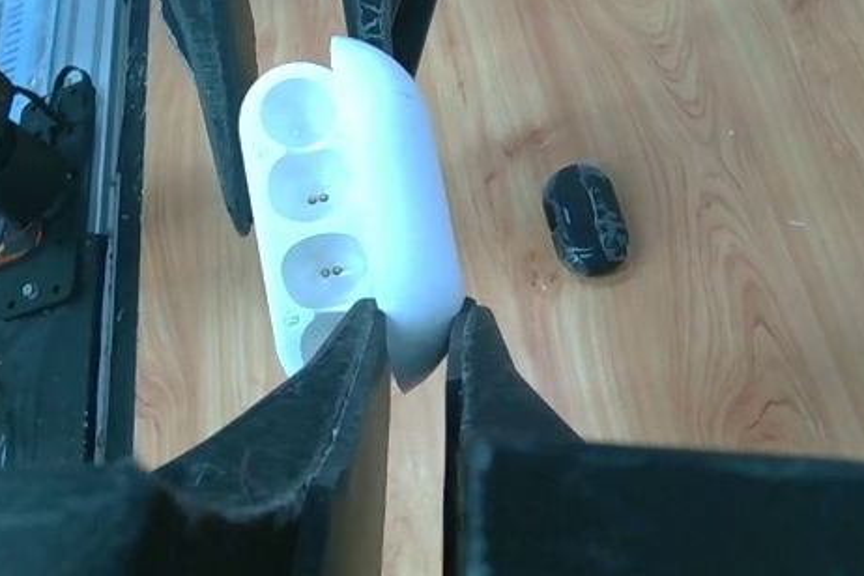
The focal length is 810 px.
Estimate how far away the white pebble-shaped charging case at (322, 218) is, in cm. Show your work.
True span ≈ 3.7 cm
Endpoints: (254, 231), (446, 196)
Apparent span = √((446 - 254)² + (231 - 196)²) = 195 px
Distance from the camera = focal length · true span / apparent span = 810 · 3.7 / 195 = 15.4 cm
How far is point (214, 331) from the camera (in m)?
0.516
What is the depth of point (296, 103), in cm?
15.3
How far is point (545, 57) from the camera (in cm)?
51.5
